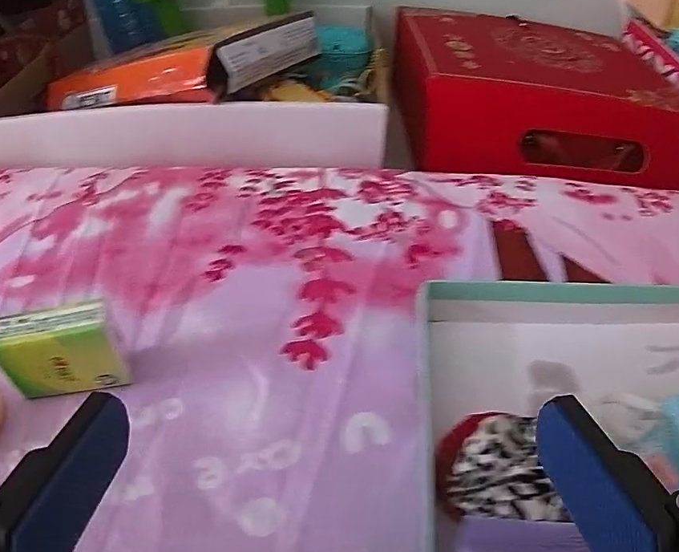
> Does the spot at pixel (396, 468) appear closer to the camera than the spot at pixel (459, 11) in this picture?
yes
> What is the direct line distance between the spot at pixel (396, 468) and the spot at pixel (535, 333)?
The straight-line distance between the spot at pixel (396, 468) and the spot at pixel (535, 333) is 11.1 centimeters.
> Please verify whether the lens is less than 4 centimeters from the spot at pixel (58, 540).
no
